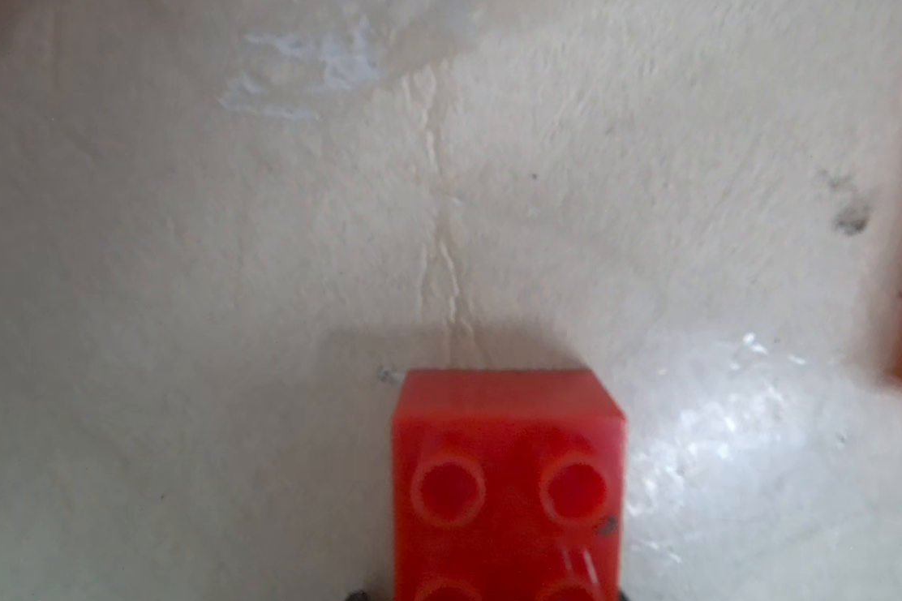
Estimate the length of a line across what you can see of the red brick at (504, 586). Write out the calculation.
Real size ≈ 2.9 cm
Endpoints: (393, 586), (617, 586)
Apparent size = 617 - 393 = 224 px
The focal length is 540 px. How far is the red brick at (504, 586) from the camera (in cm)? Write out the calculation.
Depth = focal length * real size / apparent size = 540 * 2.9 / 224 = 7.0 cm
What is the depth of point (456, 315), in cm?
8.8
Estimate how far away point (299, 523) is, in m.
0.093
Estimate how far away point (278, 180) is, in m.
0.085
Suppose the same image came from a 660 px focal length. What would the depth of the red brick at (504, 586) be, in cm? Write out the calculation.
Depth = focal length * real size / apparent size = 660 * 2.9 / 224 = 8.5 cm
